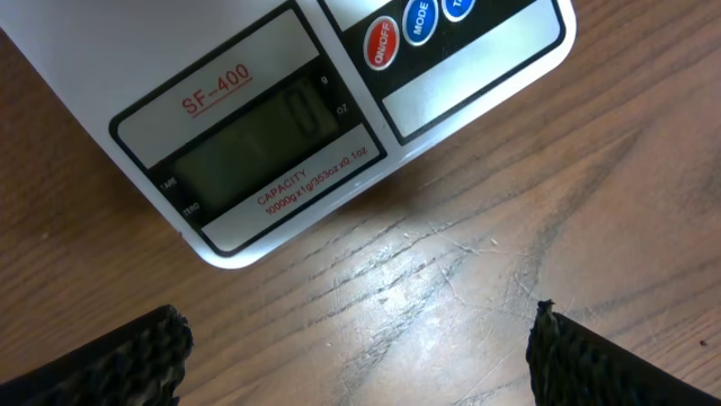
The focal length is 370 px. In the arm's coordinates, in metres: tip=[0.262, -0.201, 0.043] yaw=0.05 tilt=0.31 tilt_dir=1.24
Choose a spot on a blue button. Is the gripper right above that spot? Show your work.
Blue button: pixel (420, 20)
Going straight down, the gripper lands at: (344, 263)
Gap right in the image ~ 0.022 m
Gap up in the image ~ 0.086 m
Image right, in the arm's axes = (cos(yaw), sin(yaw)) = (cos(0.05), sin(0.05)) = (0.999, 0.050)
Image up, in the arm's axes = (-sin(yaw), cos(yaw)) = (-0.050, 0.999)
Move = gap right * image right + gap up * image up = 0.022 * (0.999, 0.050) + 0.086 * (-0.050, 0.999) = (0.018, 0.087) m
Goal = tip + move = (0.262, -0.201) + (0.018, 0.087) = (0.280, -0.114) m
Distance to move = sqrt(0.018**2 + 0.087**2) = 0.089 m
Lined up (within 0.02 m)? 0.089 >= 0.02, so no
